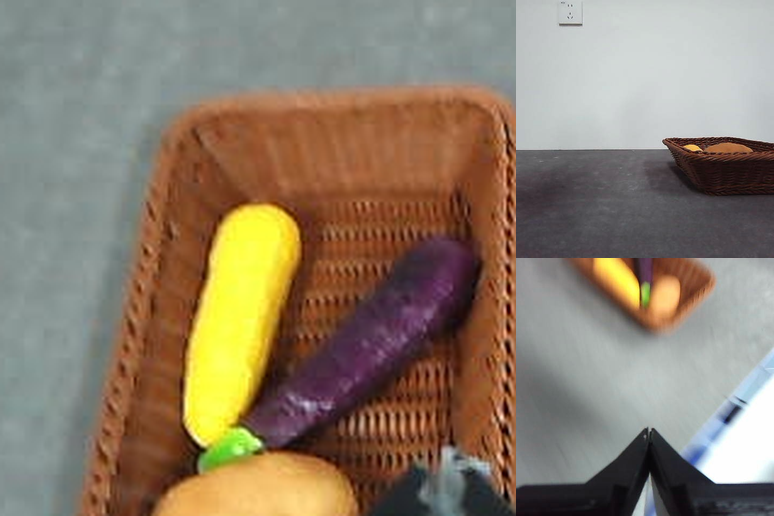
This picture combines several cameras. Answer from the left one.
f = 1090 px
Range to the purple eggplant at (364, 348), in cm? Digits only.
52.2

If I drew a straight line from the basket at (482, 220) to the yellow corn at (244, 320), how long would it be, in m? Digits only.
0.133

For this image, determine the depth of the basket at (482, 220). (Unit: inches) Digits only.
22.0

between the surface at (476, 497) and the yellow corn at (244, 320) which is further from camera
yellow corn at (244, 320)

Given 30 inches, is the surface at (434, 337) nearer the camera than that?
yep

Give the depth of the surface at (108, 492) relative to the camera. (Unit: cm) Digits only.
50.0

